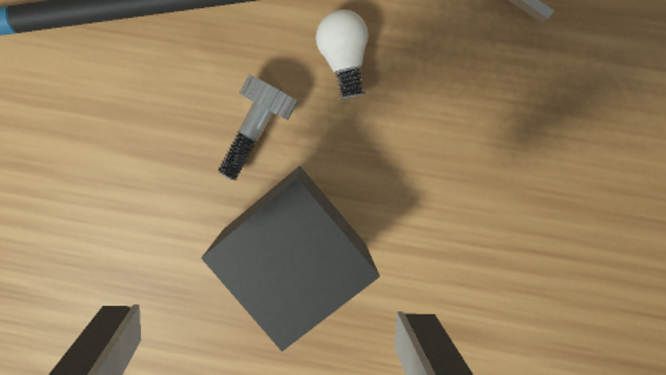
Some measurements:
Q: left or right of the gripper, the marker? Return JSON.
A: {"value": "left"}
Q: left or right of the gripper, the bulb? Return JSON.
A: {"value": "right"}
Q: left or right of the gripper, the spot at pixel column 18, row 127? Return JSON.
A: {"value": "left"}
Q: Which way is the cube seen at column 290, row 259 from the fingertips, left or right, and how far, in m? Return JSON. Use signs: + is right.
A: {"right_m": 0.007}
